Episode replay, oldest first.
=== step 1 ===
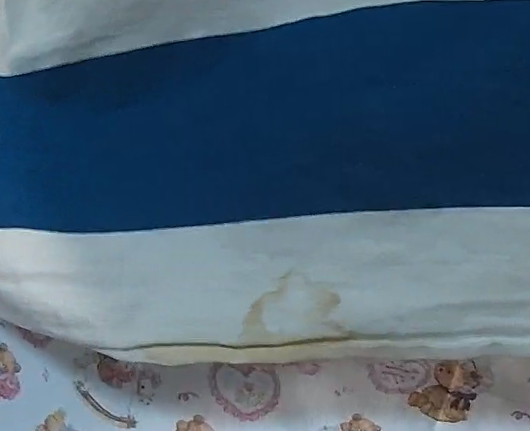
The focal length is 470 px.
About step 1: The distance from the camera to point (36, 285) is 5.5 in.
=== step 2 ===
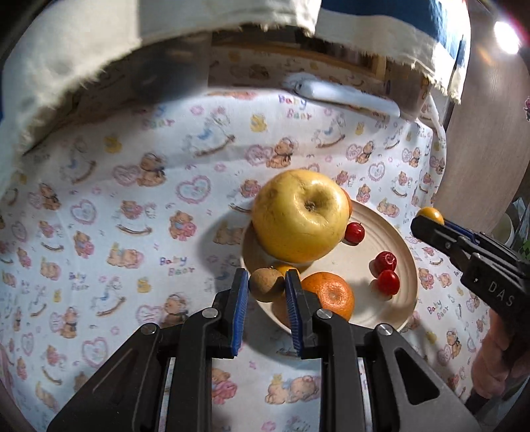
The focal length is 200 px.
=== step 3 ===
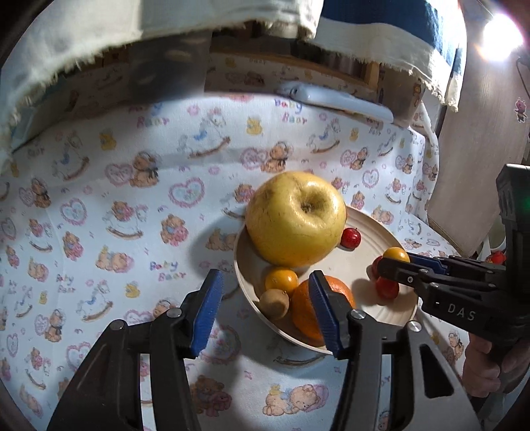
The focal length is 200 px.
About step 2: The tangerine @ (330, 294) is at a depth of 5.4 in.
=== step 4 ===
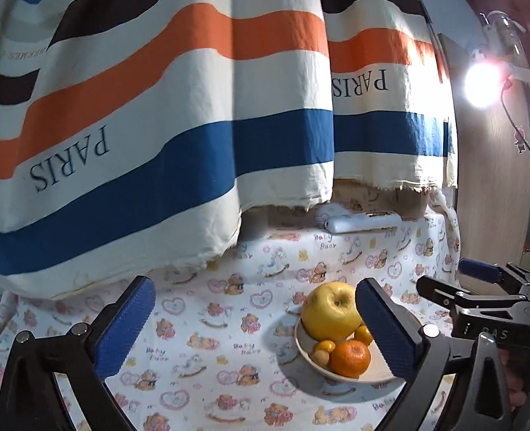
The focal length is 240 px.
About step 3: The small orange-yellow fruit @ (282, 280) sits 6.1 in from the camera.
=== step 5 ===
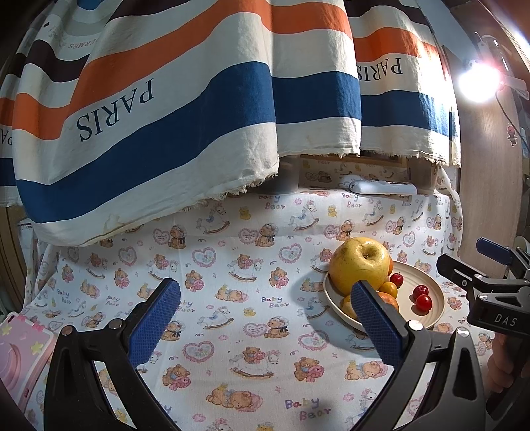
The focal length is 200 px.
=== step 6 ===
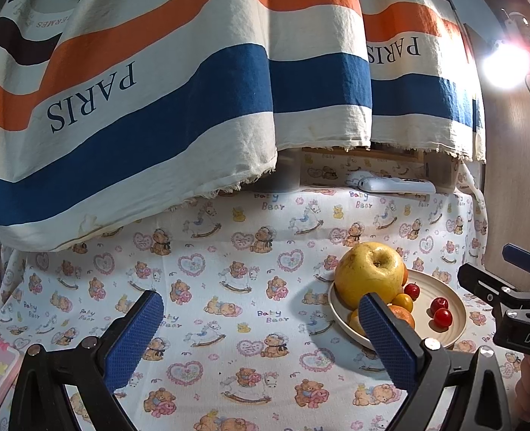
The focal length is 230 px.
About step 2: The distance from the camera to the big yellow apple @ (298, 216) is 6.1 in.
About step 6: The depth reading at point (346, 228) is 12.2 in.
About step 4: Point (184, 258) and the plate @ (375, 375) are 10.5 in apart.
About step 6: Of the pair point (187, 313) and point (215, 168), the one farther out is point (187, 313).
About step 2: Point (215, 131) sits 6.3 in from the camera.
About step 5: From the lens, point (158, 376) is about 5.5 in away.
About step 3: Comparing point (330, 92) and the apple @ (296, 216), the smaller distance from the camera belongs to the apple @ (296, 216).
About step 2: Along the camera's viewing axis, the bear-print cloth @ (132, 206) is 7.0 in out.
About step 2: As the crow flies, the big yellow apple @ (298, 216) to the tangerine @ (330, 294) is 2.5 in.
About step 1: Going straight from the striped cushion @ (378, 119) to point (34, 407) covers 9.4 in.
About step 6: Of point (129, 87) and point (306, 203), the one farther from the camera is point (306, 203).
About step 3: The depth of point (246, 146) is 7.2 in.
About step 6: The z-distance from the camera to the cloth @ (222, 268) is 11.6 in.
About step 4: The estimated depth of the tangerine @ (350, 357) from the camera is 8.9 in.
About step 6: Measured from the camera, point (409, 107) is 10.6 in away.
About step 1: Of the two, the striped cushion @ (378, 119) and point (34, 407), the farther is point (34, 407).
